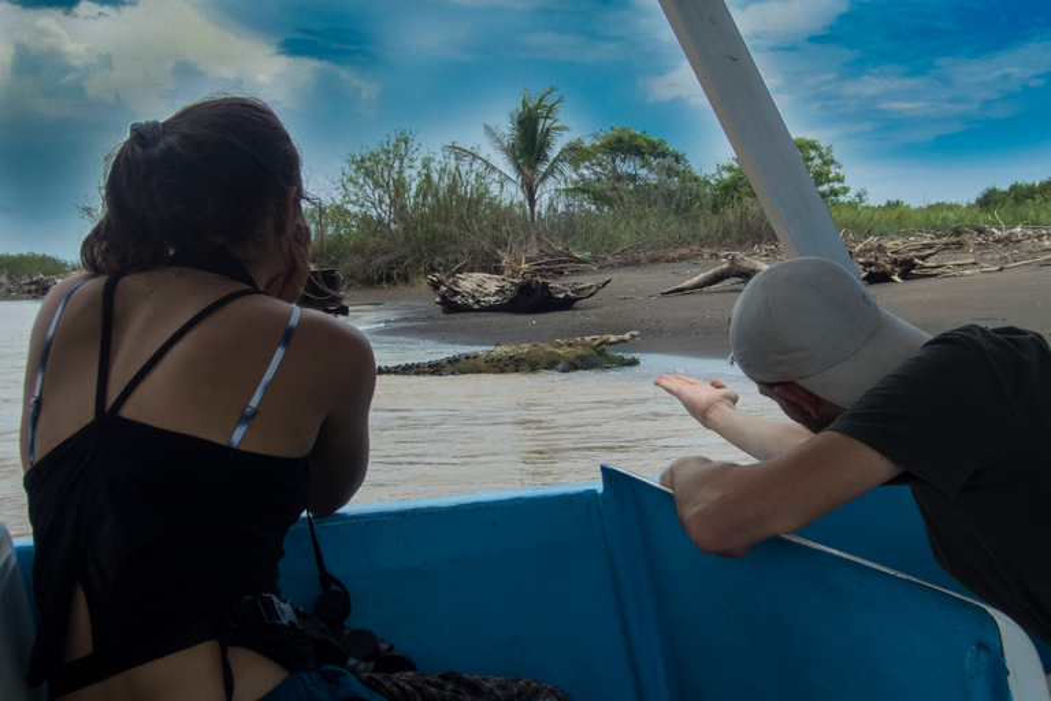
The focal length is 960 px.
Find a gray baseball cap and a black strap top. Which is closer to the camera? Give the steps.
Gray baseball cap: pixel (817, 330), depth ≈ 131.8 cm
Black strap top: pixel (152, 531), depth ≈ 108.3 cm
Compare the depths: 108.3 < 131.8
Closer: black strap top
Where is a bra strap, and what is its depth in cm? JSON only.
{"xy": [41, 374], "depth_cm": 120.6}
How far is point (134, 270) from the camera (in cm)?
126.2
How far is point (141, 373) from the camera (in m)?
1.128
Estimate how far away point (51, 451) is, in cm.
113.3
